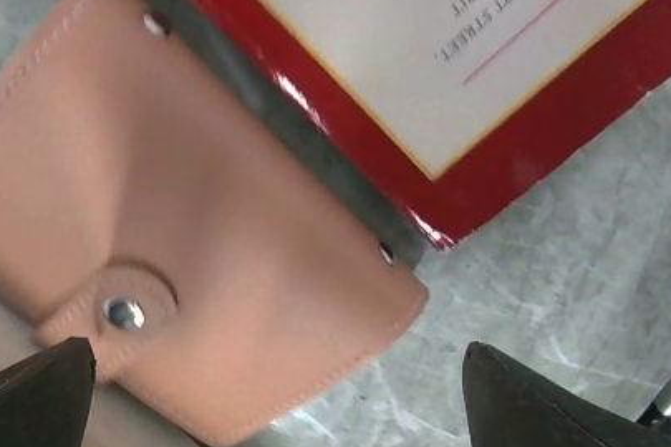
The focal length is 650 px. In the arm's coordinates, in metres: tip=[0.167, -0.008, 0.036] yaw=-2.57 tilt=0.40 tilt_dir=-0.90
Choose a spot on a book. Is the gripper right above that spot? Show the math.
Book: pixel (461, 28)
Spot straight below the gripper: (281, 325)
Error right in the image ≈ 0.038 m
Error up in the image ≈ 0.068 m
Image right, in the arm's axes = (cos(yaw), sin(yaw)) = (cos(-2.57), sin(-2.57)) = (-0.841, -0.541)
Image up, in the arm's axes = (-sin(yaw), cos(yaw)) = (0.541, -0.841)
Move = error right × image right + error up × image up = 0.038 × (-0.841, -0.541) + 0.068 × (0.541, -0.841) = (0.005, -0.078) m
Target = tip + move = (0.167, -0.008) + (0.005, -0.078) = (0.172, -0.086) m
Length of the move = √(0.005² + (-0.078)²) = 0.078 m
Lined up (within 0.02 m)? 0.078 ≥ 0.02, so no
